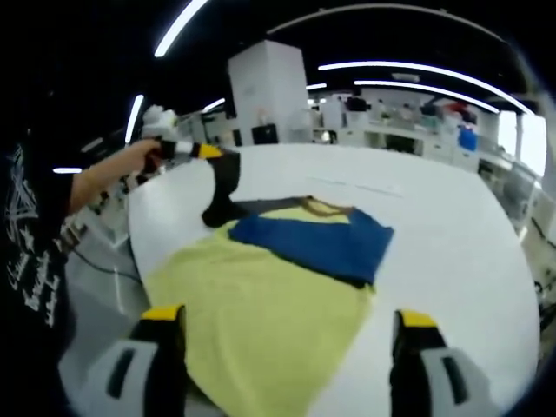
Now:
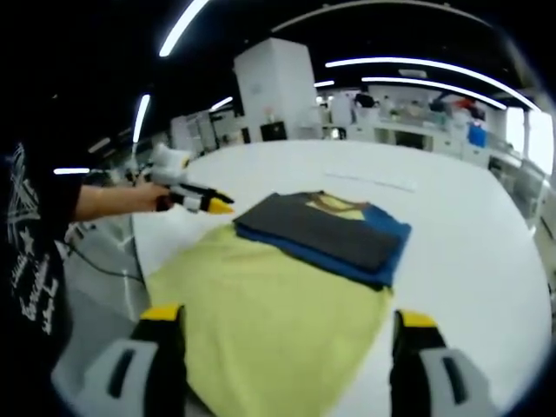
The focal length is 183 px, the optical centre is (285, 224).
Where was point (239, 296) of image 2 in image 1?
[233, 295]
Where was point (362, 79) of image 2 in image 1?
[355, 82]
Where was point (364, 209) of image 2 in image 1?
[349, 214]
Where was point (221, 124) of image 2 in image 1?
[213, 126]
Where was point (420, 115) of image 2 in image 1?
[411, 119]
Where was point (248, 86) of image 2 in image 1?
[241, 88]
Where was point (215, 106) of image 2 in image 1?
[208, 107]
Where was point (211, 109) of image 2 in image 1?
[203, 111]
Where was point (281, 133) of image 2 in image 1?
[273, 135]
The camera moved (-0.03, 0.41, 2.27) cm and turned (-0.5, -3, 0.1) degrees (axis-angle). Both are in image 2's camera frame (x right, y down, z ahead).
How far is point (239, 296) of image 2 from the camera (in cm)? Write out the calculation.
Match in image 1: (233, 295)
Lens distortion: too large to triangulate
Estimated depth: about 23.6 cm
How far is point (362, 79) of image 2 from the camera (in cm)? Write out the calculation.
Match in image 1: (355, 82)
Lens distortion: too large to triangulate
Estimated depth: about 401.5 cm
